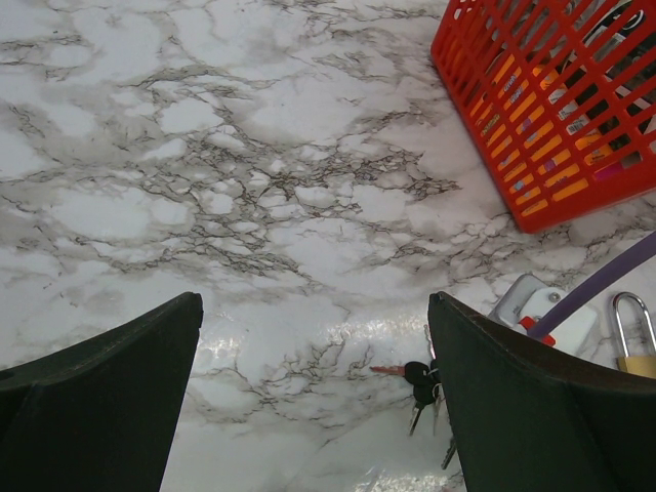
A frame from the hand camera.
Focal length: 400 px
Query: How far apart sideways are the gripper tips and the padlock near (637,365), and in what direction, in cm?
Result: 32 right
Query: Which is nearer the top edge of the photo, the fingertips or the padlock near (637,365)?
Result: the fingertips
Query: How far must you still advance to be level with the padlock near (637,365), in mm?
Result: 88
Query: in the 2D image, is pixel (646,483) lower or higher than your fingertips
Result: lower
